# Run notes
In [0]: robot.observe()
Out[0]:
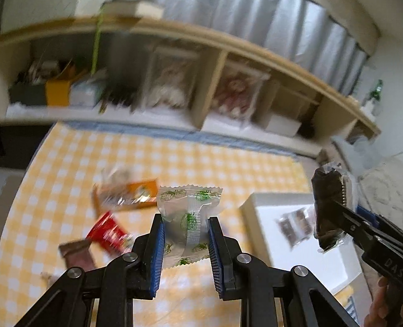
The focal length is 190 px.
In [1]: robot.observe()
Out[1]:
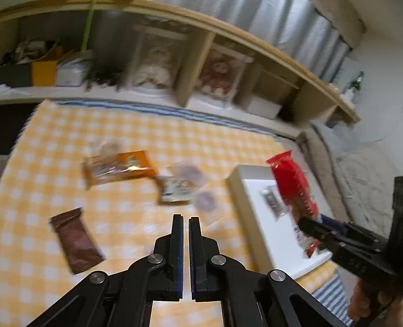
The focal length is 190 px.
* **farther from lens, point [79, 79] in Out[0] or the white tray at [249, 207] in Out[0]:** Point [79, 79] in Out[0]
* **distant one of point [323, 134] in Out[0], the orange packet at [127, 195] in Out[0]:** Point [323, 134] in Out[0]
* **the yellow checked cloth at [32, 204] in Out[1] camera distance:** 20.6 centimeters
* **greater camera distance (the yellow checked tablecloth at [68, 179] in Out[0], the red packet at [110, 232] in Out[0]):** The yellow checked tablecloth
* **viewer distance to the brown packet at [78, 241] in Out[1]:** 21.1 centimeters
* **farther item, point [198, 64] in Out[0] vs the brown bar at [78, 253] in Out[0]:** Point [198, 64] in Out[0]
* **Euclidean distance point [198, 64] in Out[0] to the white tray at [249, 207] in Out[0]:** 40.9 centimeters
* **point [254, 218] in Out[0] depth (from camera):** 35.8 centimeters
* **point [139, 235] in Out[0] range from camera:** 29.6 centimeters
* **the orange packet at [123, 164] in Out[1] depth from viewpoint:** 31.8 centimeters
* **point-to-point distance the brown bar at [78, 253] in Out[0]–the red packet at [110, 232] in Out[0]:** 6.5 centimeters
